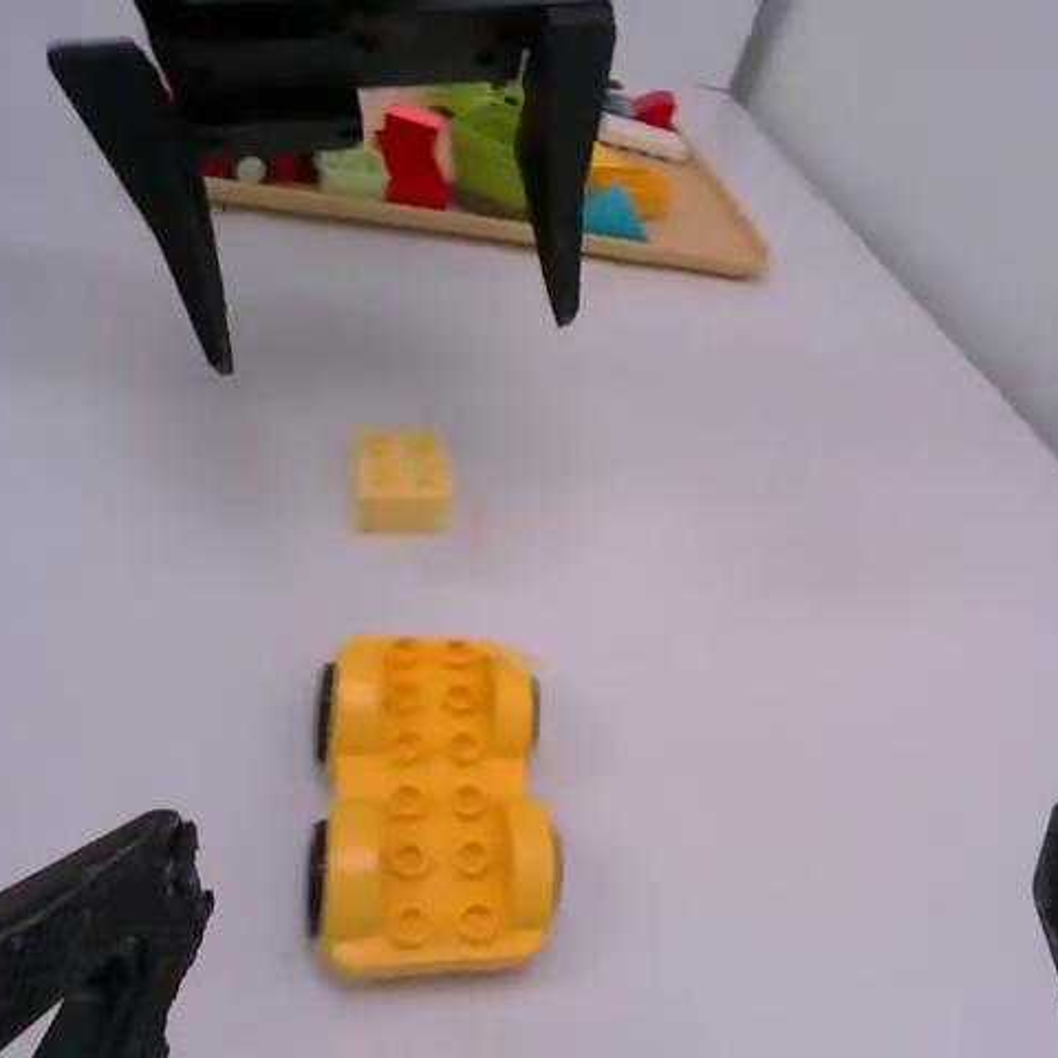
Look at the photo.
> Tell me the width of the block at pixel column 402, row 483 in the real world. Give it in cm.
That'd be about 3.4 cm.
> How far does the camera sit from the block at pixel column 402, row 483 in cm?
Around 30.6 cm.
